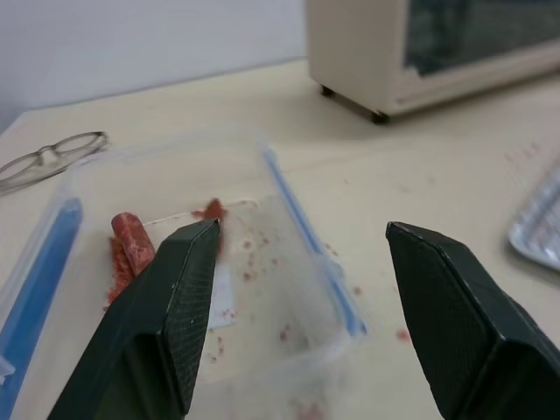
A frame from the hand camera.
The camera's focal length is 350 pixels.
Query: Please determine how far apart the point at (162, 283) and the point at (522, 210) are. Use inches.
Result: Looks like 10 inches.
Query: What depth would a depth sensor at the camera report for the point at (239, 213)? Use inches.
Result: I'd say 11 inches.
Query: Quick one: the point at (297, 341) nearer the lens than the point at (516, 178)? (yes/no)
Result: yes
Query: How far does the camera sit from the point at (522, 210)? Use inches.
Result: It's 9 inches away.
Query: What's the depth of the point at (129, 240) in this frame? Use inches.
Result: It's 9 inches away.
